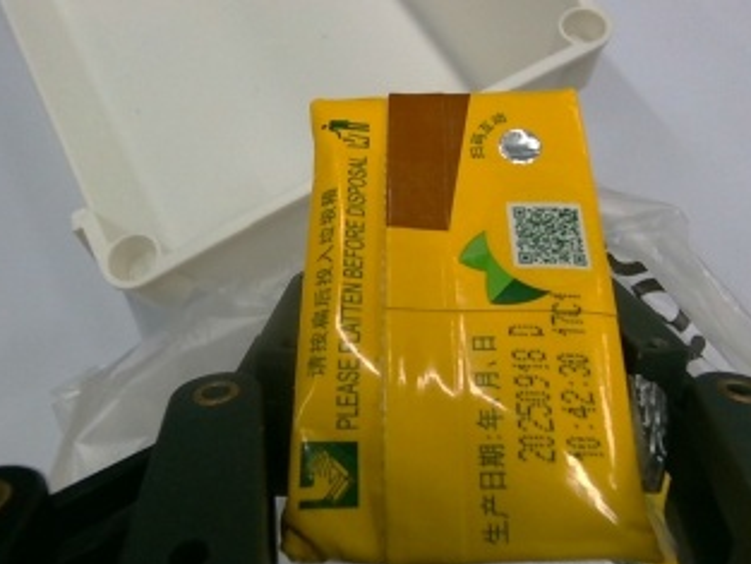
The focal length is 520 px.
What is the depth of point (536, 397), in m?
0.07
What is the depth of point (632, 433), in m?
0.07
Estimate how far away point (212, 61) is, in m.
0.29
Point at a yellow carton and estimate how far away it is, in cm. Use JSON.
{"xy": [464, 450], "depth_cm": 6.7}
